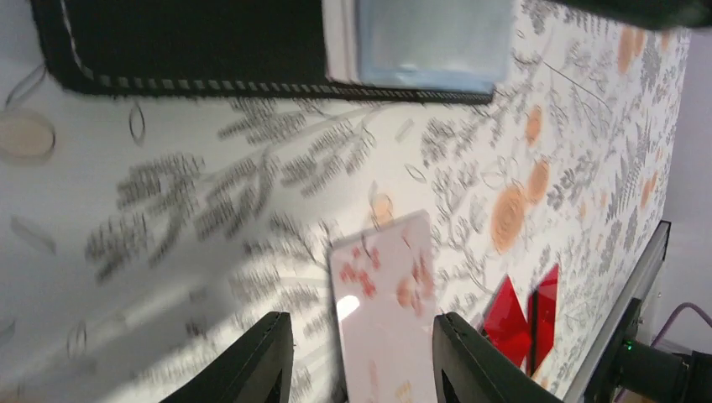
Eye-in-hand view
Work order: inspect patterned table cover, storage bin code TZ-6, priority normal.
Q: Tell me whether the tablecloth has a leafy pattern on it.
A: Yes, it does.
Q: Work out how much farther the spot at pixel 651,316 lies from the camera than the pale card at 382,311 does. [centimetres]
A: It's 55.1 cm deeper.
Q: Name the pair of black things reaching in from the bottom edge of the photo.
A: Gripper fingers
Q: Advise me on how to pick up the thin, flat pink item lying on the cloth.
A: Grip it gently by its edges.
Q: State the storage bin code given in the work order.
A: TZ-6
